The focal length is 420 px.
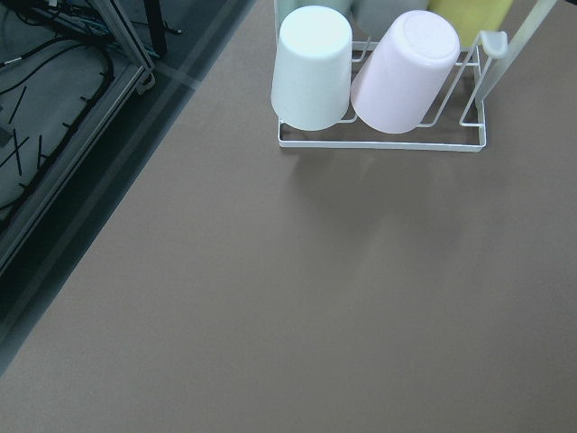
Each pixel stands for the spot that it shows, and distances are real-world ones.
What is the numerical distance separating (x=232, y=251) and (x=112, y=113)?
1073 mm

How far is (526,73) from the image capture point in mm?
492

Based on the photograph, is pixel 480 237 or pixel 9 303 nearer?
pixel 480 237

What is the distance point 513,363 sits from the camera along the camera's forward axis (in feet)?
1.353

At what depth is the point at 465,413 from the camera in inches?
15.81

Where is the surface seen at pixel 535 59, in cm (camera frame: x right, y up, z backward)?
(29.4, 19.0, -49.7)

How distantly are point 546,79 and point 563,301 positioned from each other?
10.10 inches

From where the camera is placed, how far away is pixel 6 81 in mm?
1339

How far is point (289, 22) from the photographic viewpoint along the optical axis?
1.076ft

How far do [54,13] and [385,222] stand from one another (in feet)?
4.594

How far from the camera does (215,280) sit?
0.440m

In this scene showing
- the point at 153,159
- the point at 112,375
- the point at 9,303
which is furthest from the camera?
the point at 9,303

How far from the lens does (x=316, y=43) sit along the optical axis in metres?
0.322

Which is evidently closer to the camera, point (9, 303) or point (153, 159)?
point (153, 159)

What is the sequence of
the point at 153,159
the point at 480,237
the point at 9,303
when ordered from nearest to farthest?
the point at 480,237
the point at 153,159
the point at 9,303

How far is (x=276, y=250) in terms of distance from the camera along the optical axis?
0.447 meters

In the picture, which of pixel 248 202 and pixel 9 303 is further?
pixel 9 303

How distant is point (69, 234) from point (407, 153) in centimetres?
119.6

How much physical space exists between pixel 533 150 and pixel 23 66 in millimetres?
1495

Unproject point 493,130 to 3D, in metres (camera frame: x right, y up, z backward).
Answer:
(0.232, 0.100, -0.475)

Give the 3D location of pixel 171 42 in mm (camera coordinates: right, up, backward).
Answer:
(-421, 633, -1506)

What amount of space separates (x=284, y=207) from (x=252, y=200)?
36 mm

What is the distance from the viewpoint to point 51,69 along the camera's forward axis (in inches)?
52.97
